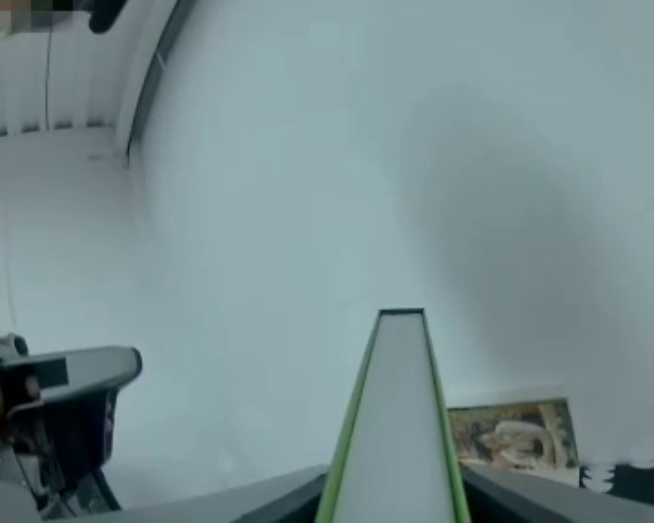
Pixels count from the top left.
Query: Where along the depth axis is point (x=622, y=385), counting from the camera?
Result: Approximately 20.2 centimeters.
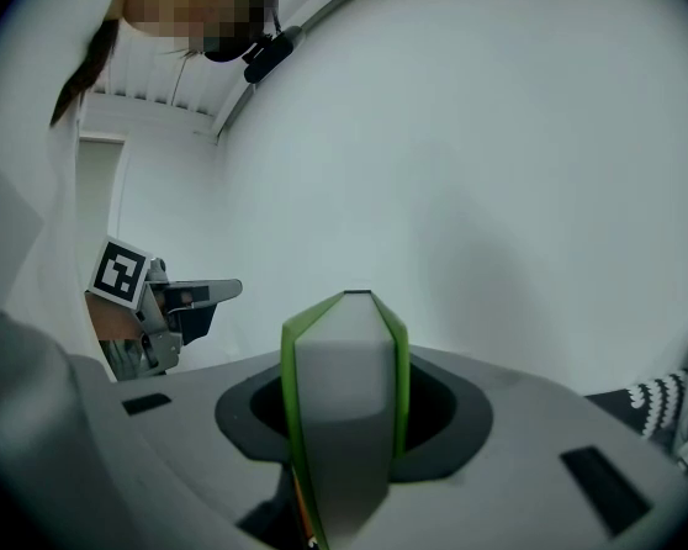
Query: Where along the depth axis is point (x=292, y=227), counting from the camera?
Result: Approximately 86.7 centimeters.
